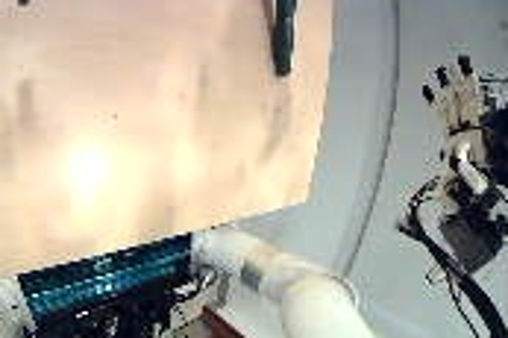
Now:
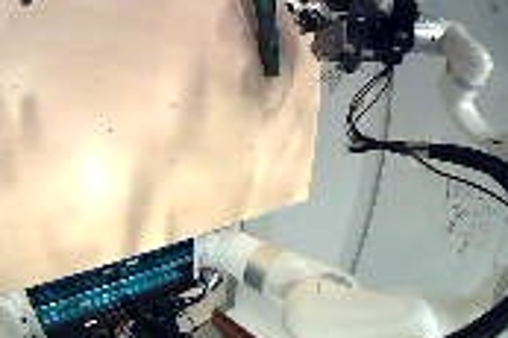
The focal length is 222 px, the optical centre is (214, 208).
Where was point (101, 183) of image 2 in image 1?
[100, 173]
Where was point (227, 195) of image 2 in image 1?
[227, 193]
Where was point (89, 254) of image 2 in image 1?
[85, 244]
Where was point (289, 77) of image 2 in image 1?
[299, 78]
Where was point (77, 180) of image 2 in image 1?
[76, 168]
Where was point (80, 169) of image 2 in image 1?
[79, 156]
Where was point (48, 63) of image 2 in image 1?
[53, 46]
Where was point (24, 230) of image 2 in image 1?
[19, 216]
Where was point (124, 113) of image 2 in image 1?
[128, 102]
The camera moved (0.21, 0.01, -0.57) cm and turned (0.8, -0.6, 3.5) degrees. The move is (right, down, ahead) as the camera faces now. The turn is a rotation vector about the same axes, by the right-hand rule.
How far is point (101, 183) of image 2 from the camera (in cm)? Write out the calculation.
Match in image 1: (100, 173)
Lens distortion: too large to triangulate
Depth by eye ≈ 26.3 cm
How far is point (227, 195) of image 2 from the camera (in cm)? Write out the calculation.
Match in image 1: (227, 193)
Lens distortion: small
Without the rotation = (227, 193) rotated by (-0.8, 0.6, -3.5) degrees = (228, 195)
Shift in x = 228 - 227 = 1 px, too small to triangulate
Depth by eye ≈ 43.3 cm
